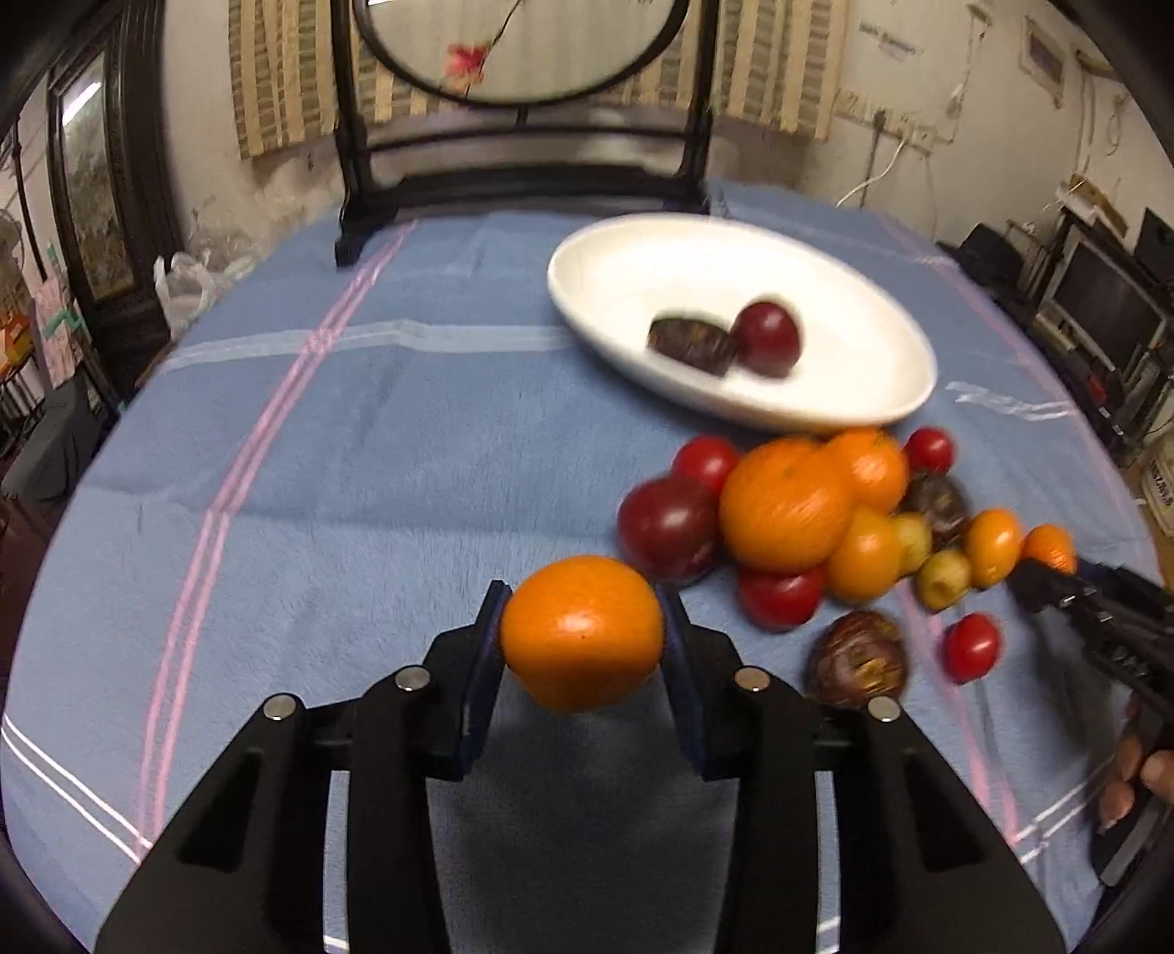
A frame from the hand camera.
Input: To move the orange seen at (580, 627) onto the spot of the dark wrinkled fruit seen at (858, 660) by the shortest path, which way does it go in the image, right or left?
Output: right
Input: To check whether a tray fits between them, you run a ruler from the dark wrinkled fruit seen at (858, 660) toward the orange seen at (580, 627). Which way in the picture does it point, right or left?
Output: left
